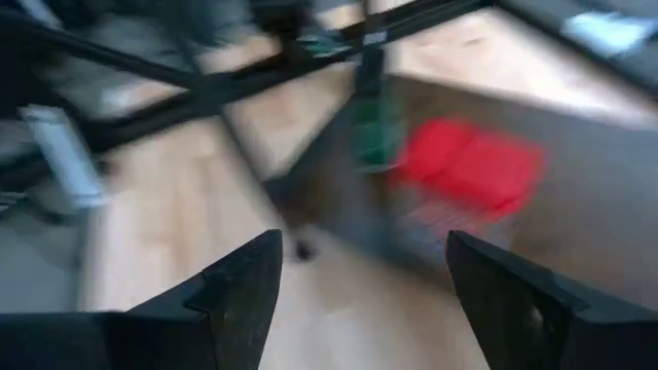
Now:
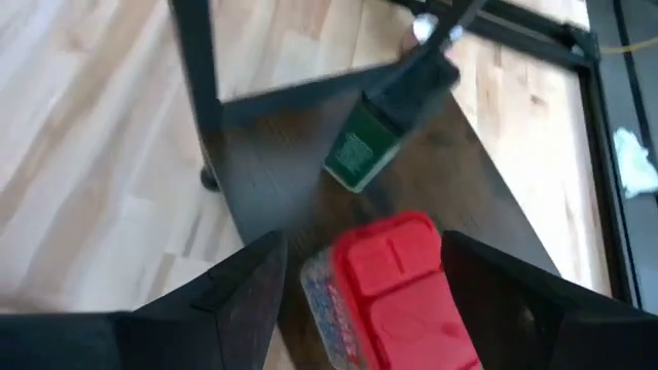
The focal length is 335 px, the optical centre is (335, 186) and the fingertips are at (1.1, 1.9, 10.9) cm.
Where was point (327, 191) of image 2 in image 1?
[375, 182]
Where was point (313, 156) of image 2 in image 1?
[348, 172]
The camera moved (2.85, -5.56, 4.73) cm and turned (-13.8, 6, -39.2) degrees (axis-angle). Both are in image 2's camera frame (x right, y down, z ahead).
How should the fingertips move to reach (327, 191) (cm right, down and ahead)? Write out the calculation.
Match in image 1: (375, 182)
Lens distortion: small
Without the rotation = (375, 182) rotated by (13.8, -6, 39.2) degrees = (363, 121)
Parallax in y = 121 - 191 = -70 px
Pixels from centre = 121 - 186 = -65 px
Depth = (focal length · move down - pixels from centre · move ahead) / parallax = (335 · (-5.56) - (-65) · 4.73) / (-70) = (-1862.6 - (-307.45)) / (-70) = -1555.15 / (-70) = 22.2 cm
Right of the camera = (x - centre x) · depth / focal length = (327 - 335) · 22.2 / 335 = -0.5 cm
Down from the camera = (y - centre y) · depth / focal length = (191 - 186) · 22.2 / 335 = 0.3 cm
From the fingertips = (right, down, depth) - fingertips = (-0.5, 0.3, 22.2) - (1.1, 1.9, 10.9) = (-1.6, -1.6, 11.3) cm
Would the fingertips close on that exact spot? no
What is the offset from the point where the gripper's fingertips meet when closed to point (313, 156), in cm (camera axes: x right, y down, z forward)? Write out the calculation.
Match in image 1: (348, 172)
Lens distortion: small
Without the rotation = (348, 172) rotated by (13.8, -6, 39.2) degrees = (349, 95)
Parallax in y = 95 - 156 = -61 px
Pixels from centre = 95 - 186 = -91 px
Depth = (focal length · move down - pixels from centre · move ahead) / parallax = (335 · (-5.56) - (-91) · 4.73) / (-61) = (-1862.6 - (-430.43)) / (-61) = -1432.17 / (-61) = 23.5 cm
Right of the camera = (x - centre x) · depth / focal length = (313 - 335) · 23.5 / 335 = -1.5 cm
Down from the camera = (y - centre y) · depth / focal length = (156 - 186) · 23.5 / 335 = -2.1 cm
From the fingertips = (right, down, depth) - fingertips = (-1.5, -2.1, 23.5) - (1.1, 1.9, 10.9) = (-2.6, -4.0, 12.6) cm
Would the fingertips close on that exact spot? no
